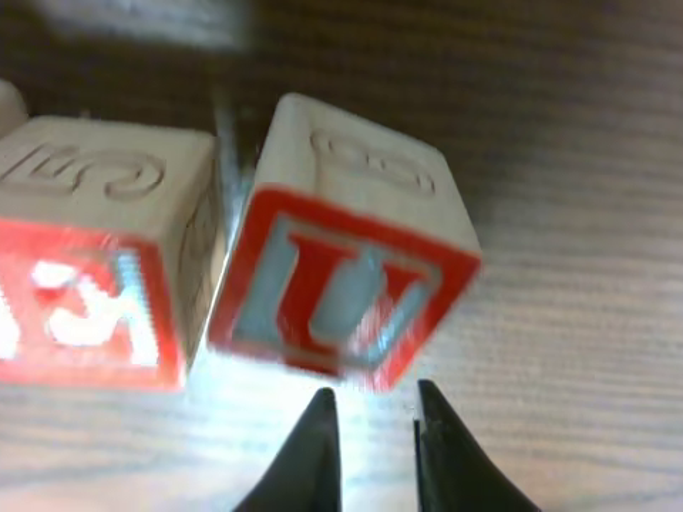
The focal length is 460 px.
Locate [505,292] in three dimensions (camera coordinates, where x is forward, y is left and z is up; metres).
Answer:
(0.101, -0.037, -0.008)

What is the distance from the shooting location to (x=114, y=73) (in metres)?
0.073

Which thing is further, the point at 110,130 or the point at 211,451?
the point at 211,451

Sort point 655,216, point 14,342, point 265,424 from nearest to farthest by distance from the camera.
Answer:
point 14,342, point 655,216, point 265,424

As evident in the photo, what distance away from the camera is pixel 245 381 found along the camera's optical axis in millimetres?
120

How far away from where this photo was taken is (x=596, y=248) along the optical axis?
3.67 inches

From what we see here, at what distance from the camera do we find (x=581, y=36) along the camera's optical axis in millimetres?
69

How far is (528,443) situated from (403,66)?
0.391 feet

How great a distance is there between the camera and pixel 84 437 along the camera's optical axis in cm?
13.6

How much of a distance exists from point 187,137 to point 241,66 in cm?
1.5

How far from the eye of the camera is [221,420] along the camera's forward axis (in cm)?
13.0

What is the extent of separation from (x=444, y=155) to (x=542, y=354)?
62 mm

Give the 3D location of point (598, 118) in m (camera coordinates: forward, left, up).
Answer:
(0.077, -0.044, 0.024)

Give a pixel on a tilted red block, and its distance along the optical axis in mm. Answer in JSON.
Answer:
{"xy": [339, 270], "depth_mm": 59}

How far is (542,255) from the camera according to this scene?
9.4cm

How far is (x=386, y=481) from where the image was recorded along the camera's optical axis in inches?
5.98

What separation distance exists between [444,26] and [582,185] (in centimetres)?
4.0

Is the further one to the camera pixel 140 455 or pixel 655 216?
pixel 140 455
